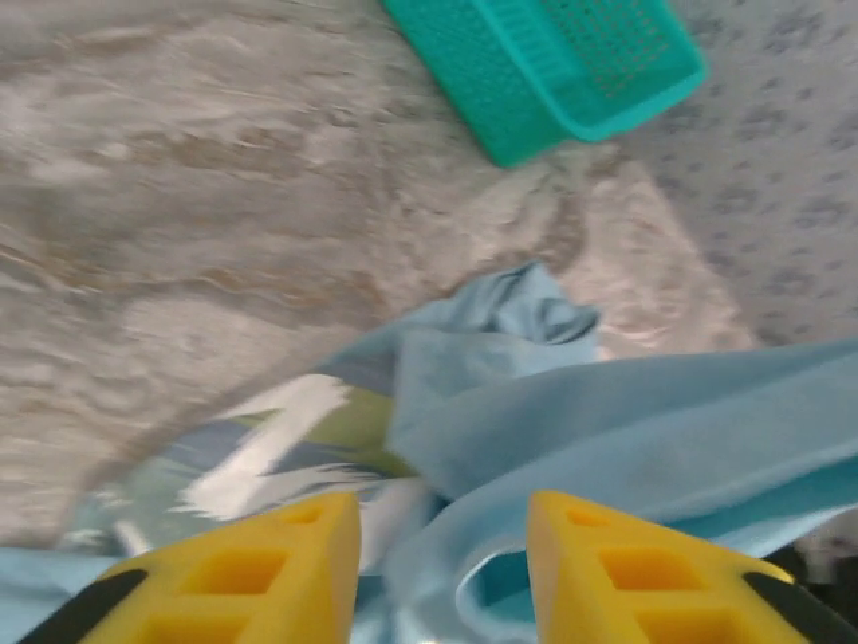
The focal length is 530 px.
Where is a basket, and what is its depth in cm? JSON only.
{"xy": [550, 61], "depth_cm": 57.6}
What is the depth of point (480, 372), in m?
0.358
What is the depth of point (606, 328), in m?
0.485
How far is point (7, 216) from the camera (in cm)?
29.1
